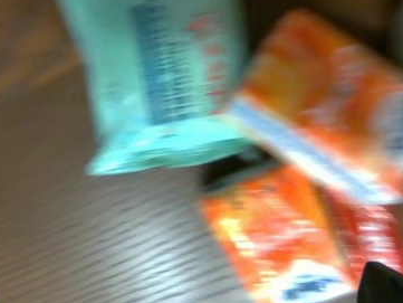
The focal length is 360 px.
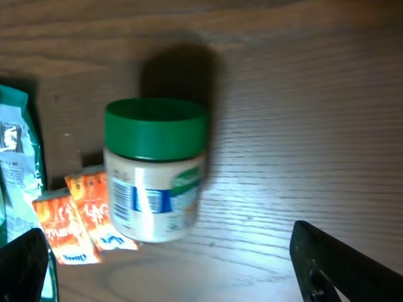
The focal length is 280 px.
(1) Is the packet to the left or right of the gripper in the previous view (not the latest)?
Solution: right
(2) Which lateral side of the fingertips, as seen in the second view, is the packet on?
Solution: left
